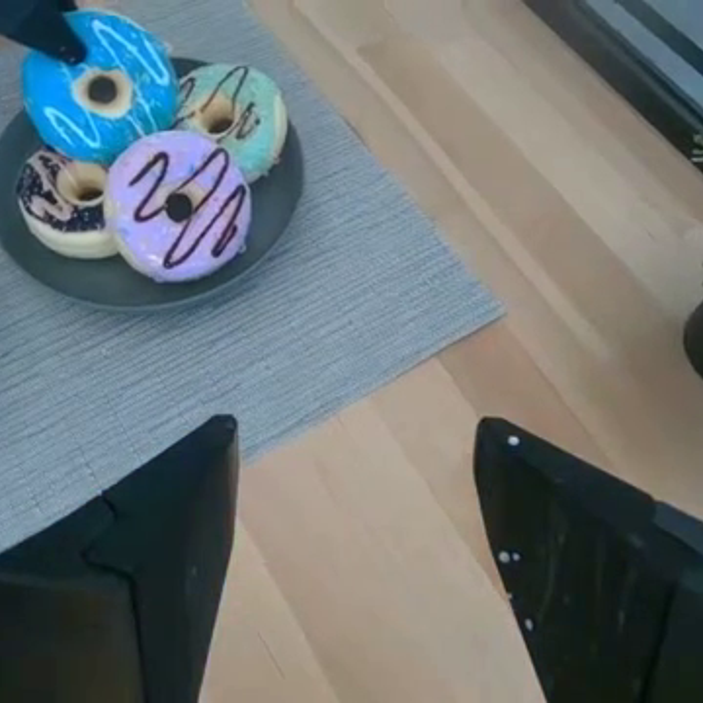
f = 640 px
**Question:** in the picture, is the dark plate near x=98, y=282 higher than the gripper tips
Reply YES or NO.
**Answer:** YES.

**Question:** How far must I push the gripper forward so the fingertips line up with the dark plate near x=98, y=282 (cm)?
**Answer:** 26.2 cm or so.

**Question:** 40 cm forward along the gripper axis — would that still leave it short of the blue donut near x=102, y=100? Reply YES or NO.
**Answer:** NO

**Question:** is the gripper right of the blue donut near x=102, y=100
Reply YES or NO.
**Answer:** YES

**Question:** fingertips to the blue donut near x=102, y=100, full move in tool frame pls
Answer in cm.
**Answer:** Shift 12.5 cm left, 6.0 cm up and 28.6 cm forward.

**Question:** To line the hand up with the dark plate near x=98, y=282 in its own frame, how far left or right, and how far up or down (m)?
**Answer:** To line the gripper up with the dark plate near x=98, y=282 in its own frame, it should move 0.131 m left and 0.039 m down.

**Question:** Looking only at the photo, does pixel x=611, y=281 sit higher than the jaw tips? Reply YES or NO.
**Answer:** YES.

